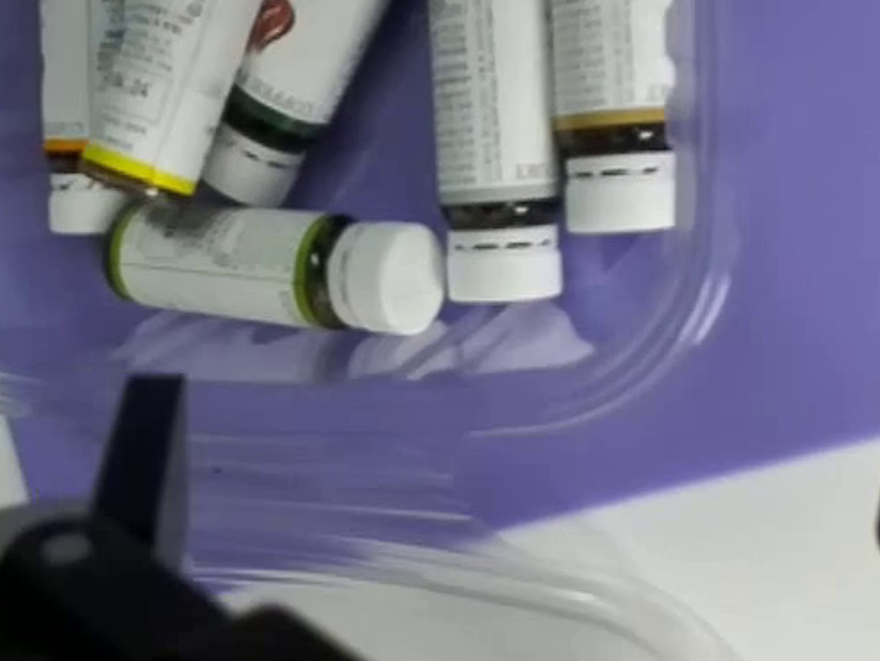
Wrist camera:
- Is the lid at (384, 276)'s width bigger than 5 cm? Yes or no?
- no
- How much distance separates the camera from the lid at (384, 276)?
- around 9.8 in
